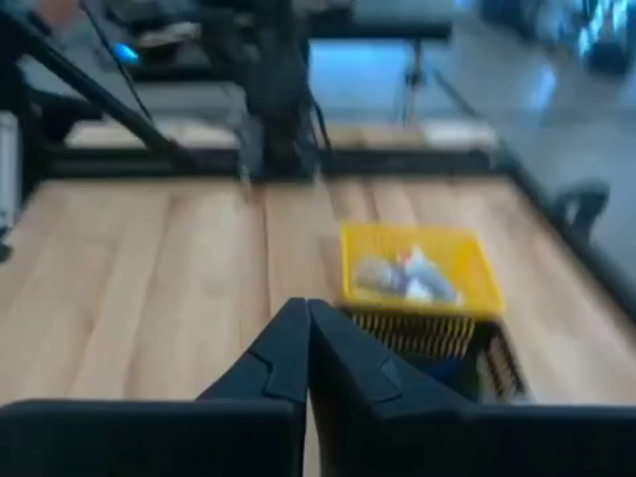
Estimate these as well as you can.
The point at (538,376) lies at roughly 17.0 in from the camera.
By my estimate, the point at (353,216) is 23.6 in from the camera.
The camera is separated from the point at (411,29) by 36.5 in.
Along the camera's viewing axis, the point at (543,143) is 104.8 in out.
The camera sees the point at (410,62) at a depth of 47.8 in.
The range from the camera to the point at (289,168) is 25.3 in.
By my estimate, the point at (53,213) is 21.3 in from the camera.
